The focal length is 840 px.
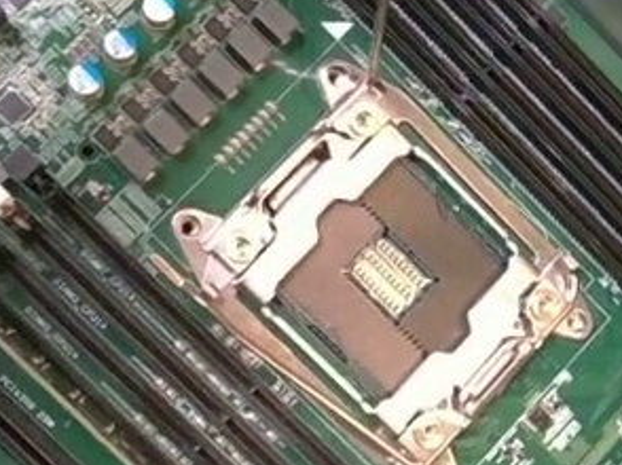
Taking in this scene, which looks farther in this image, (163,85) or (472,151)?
(472,151)

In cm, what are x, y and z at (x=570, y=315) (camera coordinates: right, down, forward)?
(7.1, 2.3, 24.2)

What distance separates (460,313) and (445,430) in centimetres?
3.1

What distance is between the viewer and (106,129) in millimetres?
213

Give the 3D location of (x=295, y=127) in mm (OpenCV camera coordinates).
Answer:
(-5, -28, 226)

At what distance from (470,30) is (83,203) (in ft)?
0.382

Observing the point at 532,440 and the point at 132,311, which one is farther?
the point at 532,440

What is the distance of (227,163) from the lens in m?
0.221

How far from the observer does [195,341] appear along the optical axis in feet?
0.692

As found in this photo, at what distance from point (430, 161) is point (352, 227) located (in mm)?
27

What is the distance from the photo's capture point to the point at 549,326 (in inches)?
9.26

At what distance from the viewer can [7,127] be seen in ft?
0.681

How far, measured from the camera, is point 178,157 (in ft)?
0.715

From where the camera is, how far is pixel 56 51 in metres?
0.211

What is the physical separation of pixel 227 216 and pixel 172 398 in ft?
0.163

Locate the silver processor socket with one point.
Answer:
(383, 277)

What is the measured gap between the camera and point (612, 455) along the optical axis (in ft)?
0.798
